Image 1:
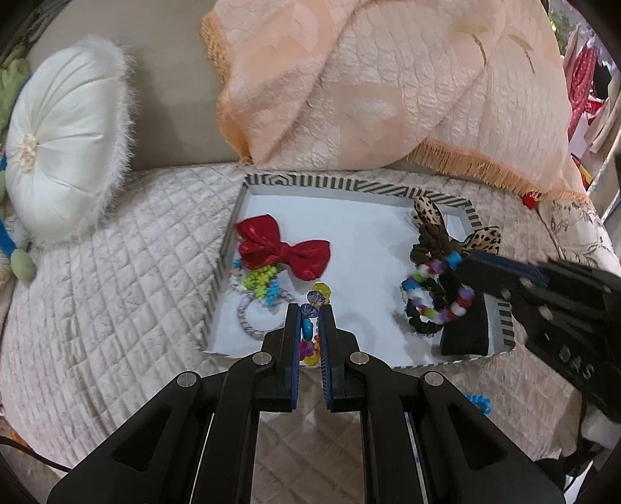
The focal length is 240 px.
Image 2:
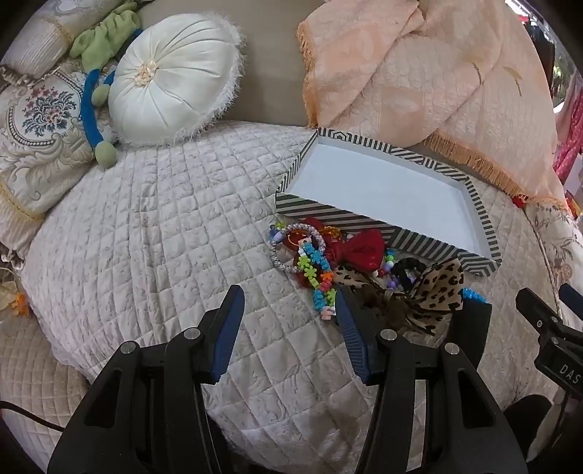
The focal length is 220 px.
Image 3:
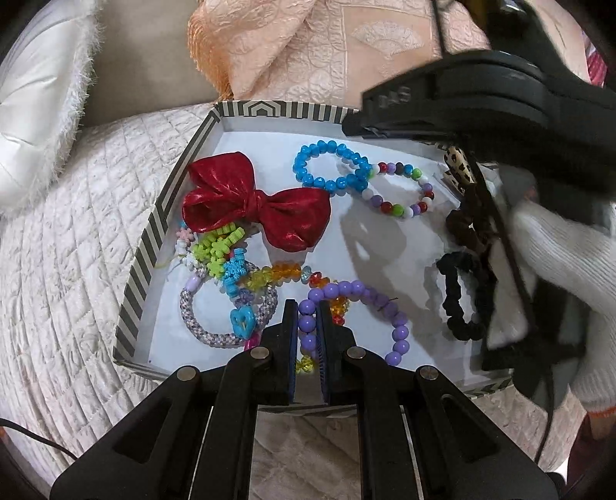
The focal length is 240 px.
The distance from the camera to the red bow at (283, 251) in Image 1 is 25 centimetres.
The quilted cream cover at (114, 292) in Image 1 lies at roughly 23 centimetres from the camera.
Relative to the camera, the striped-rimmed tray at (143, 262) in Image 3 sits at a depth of 12 centimetres.
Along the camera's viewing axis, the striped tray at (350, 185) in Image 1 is 31 centimetres out.
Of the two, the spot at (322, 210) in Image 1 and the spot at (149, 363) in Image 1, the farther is the spot at (322, 210) in Image 1.
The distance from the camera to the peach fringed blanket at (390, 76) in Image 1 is 26 centimetres.
